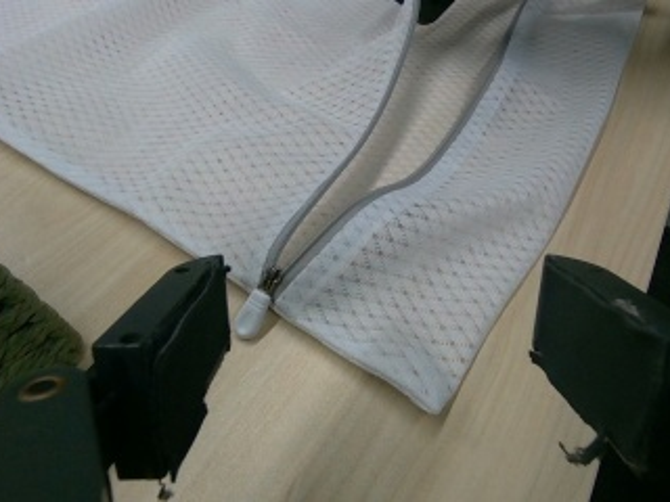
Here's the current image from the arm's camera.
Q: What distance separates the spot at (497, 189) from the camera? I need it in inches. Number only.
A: 8.9
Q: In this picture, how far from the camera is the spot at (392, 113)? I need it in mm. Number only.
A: 259
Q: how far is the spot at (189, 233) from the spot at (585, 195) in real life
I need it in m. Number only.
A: 0.195
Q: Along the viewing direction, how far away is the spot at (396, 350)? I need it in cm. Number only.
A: 17.6
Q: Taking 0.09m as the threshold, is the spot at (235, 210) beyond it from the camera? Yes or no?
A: yes
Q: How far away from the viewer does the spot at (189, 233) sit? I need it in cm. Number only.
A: 21.1
